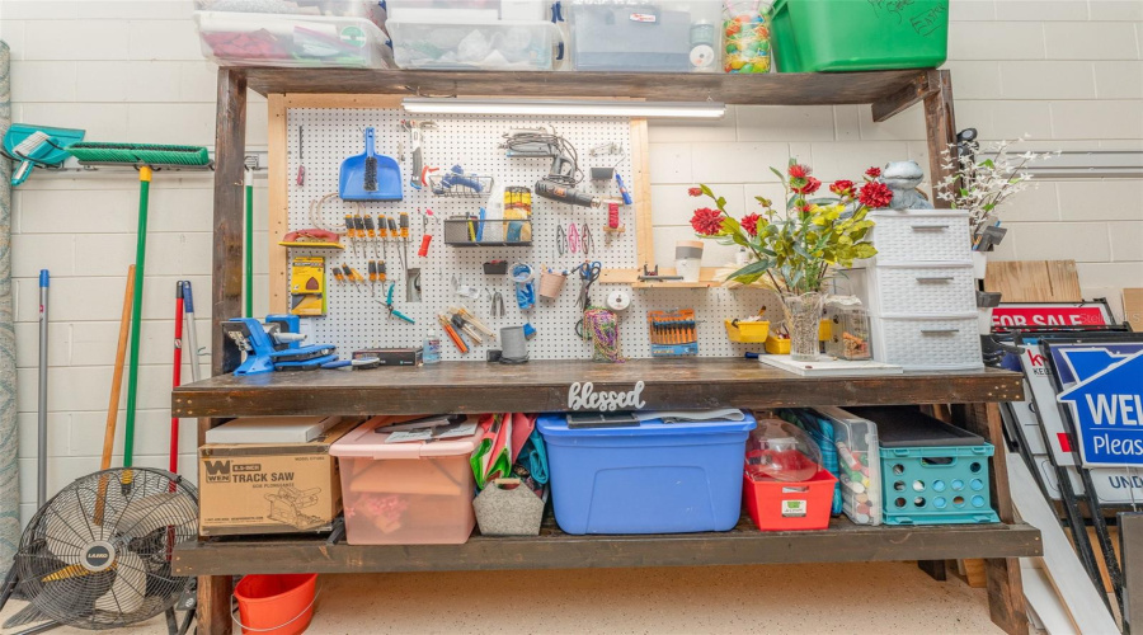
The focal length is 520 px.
Input: How much length does the cardboard box @ (271,485) have?
Output: 1.5 feet.
Input: Judging by the image, how wide do you think the pink plastic storage bin @ (405,488) is?
Output: 1.4 feet.
Input: What's the as-the-crow-flies distance from the cardboard box @ (271,485) to the pink plastic storage bin @ (405,488)?
Output: 1.4 feet.
